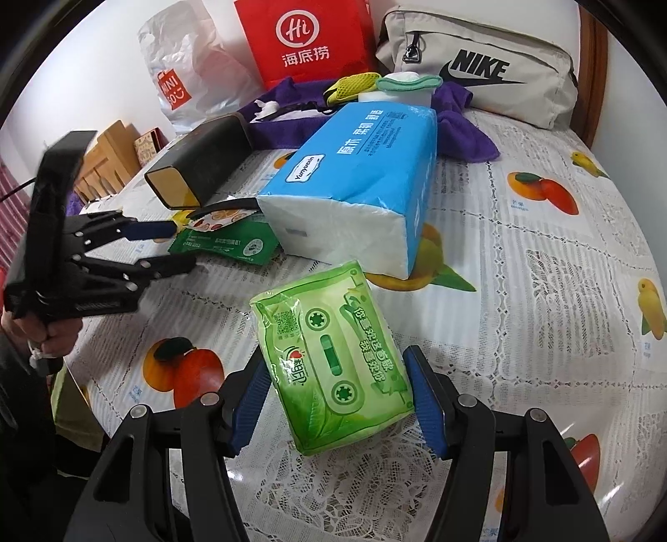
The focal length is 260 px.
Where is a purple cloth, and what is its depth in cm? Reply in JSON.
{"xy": [462, 140], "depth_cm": 19.9}
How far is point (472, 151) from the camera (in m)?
0.203
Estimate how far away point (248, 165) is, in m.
0.276
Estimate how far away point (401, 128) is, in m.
0.149
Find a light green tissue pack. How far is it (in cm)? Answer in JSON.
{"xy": [334, 364], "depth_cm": 9.6}
